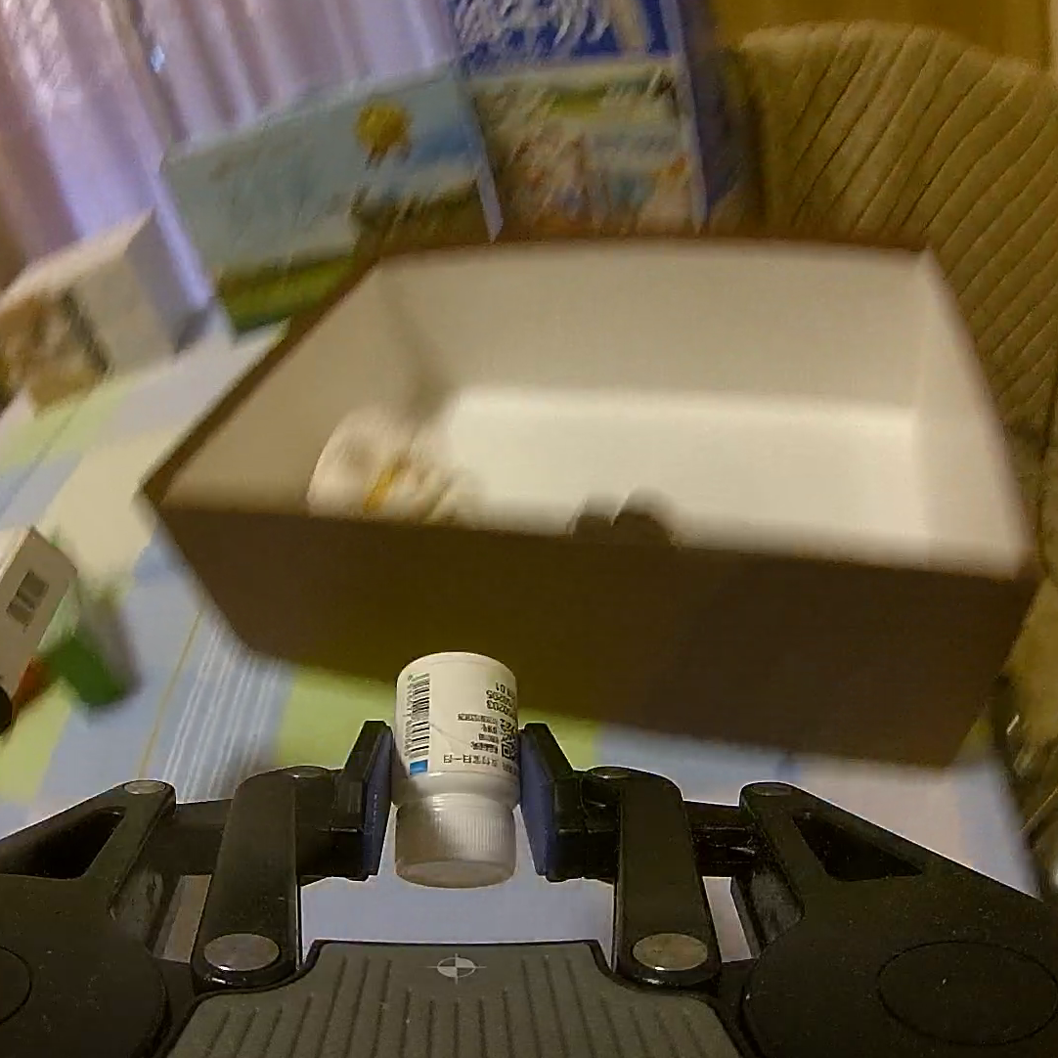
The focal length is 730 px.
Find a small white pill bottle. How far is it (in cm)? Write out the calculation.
Location: (457, 740)
Endpoints: (455, 652), (455, 888)
Span in the image = 888 - 652 = 236 px
Real span ≈ 4.5 cm
Distance from the camera = focal length · real span / span in the image = 730 · 4.5 / 236 = 13.9 cm
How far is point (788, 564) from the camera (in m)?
0.189
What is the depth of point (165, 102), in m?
1.280
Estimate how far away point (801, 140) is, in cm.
55.7
